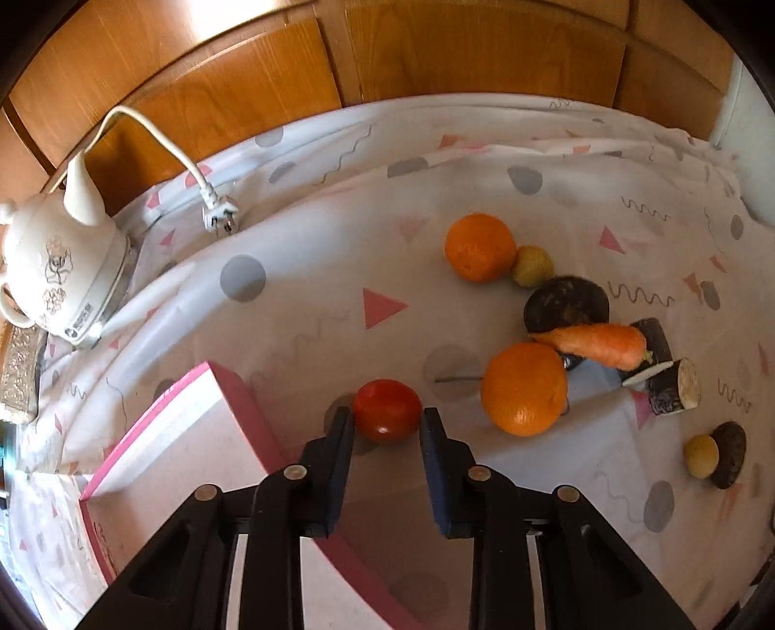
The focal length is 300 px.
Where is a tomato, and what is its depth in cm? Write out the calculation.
Location: (386, 407)
Endpoints: (387, 379), (387, 442)
Size in the image = 442 − 379 = 63 px
Physical size ≈ 2.7 cm
Depth = focal length × physical size / size in the image = 300 × 2.7 / 63 = 12.9 cm
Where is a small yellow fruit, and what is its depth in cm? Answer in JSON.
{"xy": [531, 270], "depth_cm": 14.7}
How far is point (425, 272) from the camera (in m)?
0.173
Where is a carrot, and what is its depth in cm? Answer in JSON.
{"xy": [609, 344], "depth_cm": 10.7}
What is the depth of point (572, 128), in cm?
22.5
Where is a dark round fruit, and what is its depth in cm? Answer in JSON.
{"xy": [566, 300], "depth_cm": 12.8}
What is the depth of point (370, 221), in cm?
18.3
